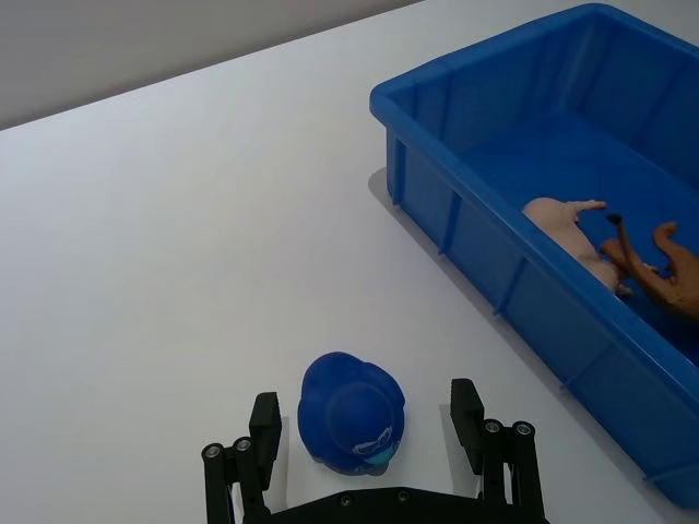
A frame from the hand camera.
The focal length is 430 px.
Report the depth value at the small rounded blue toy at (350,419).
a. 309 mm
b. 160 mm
b. 160 mm
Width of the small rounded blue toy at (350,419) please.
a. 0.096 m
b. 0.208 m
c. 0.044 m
c. 0.044 m
